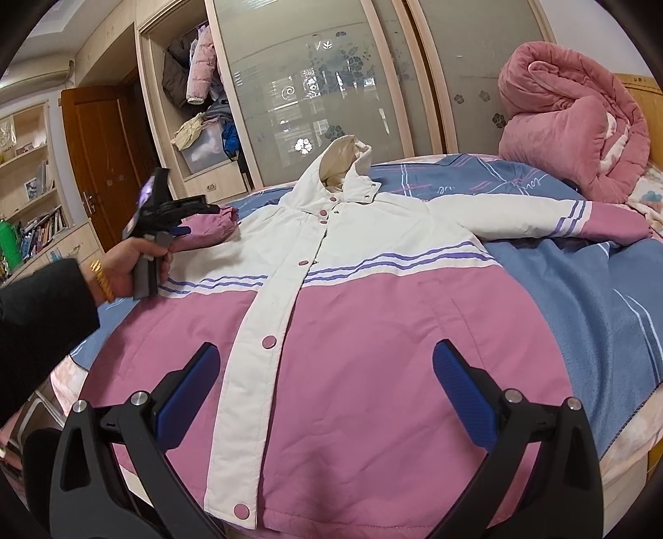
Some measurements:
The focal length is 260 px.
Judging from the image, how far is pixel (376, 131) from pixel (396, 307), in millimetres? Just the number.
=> 1065
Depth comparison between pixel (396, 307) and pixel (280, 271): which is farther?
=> pixel (280, 271)
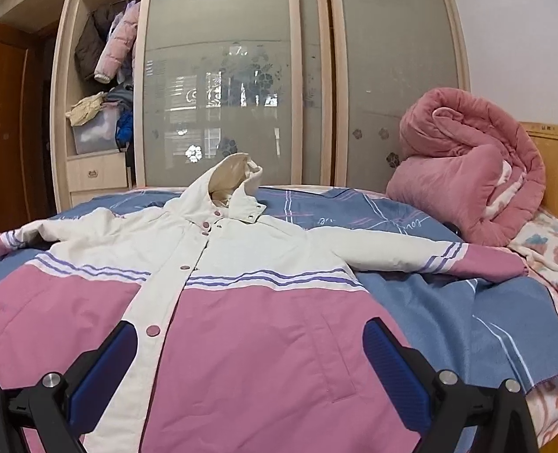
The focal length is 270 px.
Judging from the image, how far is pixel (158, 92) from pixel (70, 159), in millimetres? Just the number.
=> 678
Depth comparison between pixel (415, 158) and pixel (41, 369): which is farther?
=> pixel (415, 158)
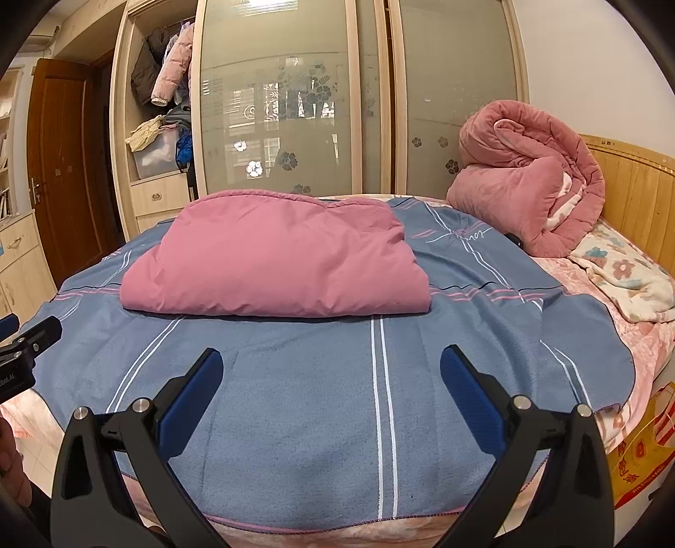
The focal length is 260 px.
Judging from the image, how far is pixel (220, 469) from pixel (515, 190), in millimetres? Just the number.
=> 897
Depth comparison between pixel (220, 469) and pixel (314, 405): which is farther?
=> pixel (314, 405)
